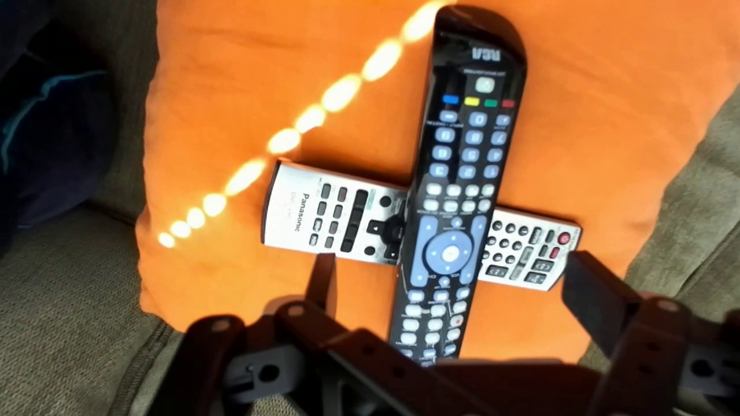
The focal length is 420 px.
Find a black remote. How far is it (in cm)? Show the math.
Position in the image: (478, 64)
Edges: (413, 181), (496, 193)
Apparent size = √((496 − 413)² + (193 − 181)²) = 84 px
True size ≈ 3.8 cm
Distance = focal length × true size ÷ apparent size = 420 × 3.8 ÷ 84 = 19.0 cm
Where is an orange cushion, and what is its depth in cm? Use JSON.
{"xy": [633, 78], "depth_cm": 21.8}
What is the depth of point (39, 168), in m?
0.344
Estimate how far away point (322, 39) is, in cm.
20.7
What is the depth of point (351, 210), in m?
0.230
